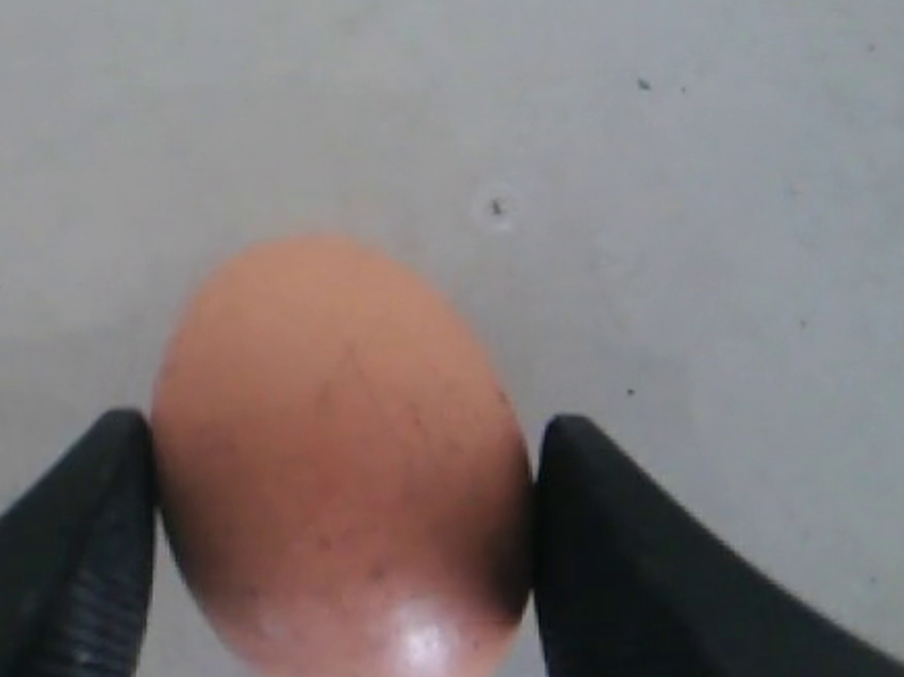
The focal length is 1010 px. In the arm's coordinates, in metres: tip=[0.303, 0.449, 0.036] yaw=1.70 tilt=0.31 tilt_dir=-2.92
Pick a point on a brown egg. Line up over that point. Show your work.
Brown egg: pixel (339, 486)
Spot straight below the gripper: (347, 486)
Gap right in the picture ~ -0.001 m
Gap up in the picture ~ 0.004 m
Picture right, in the arm's axes = (cos(yaw), sin(yaw)) = (cos(1.70), sin(1.70)) = (-0.129, 0.992)
Picture up, in the arm's axes = (-sin(yaw), cos(yaw)) = (-0.992, -0.129)
Move = gap right * picture right + gap up * picture up = -0.001 * (-0.129, 0.992) + 0.004 * (-0.992, -0.129) = (-0.004, -0.002) m
Target = tip + move = (0.303, 0.449) + (-0.004, -0.002) = (0.299, 0.447) m
Length of the move = sqrt((-0.004)**2 + (-0.002)**2) = 0.004 m
Already lined up (within 0.02 m)? 0.004 < 0.02, so yes
